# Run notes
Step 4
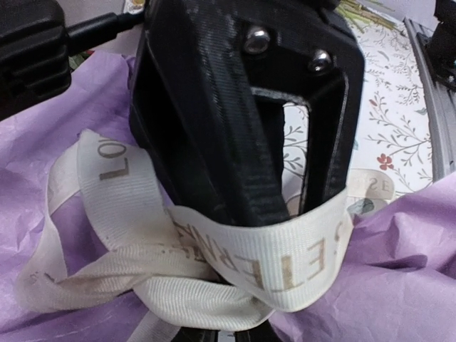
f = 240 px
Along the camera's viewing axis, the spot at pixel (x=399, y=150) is 19.0cm out.
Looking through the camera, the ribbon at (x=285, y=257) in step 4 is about 5.0cm away.
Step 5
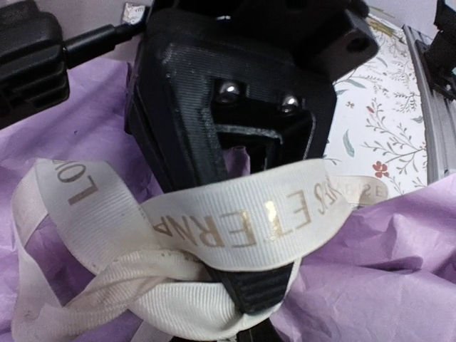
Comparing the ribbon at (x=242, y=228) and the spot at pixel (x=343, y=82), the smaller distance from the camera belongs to the ribbon at (x=242, y=228).
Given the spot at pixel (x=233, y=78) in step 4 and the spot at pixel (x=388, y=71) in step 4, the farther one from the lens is the spot at pixel (x=388, y=71) in step 4.
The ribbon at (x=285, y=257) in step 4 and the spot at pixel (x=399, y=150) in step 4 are 21.0cm apart.
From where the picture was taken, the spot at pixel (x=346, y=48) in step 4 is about 6.1cm away.
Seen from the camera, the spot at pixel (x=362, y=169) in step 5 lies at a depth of 18.6cm.
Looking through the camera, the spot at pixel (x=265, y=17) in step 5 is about 5.7cm away.
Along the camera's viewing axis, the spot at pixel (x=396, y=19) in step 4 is 39.0cm out.
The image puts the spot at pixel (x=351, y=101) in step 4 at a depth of 6.3cm.
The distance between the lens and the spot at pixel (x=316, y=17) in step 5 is 5.7cm.
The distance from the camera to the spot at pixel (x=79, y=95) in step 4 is 14.7cm.
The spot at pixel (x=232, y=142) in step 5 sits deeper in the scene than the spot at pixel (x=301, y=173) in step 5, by 2.0cm.
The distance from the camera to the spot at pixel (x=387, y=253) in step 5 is 7.4cm.
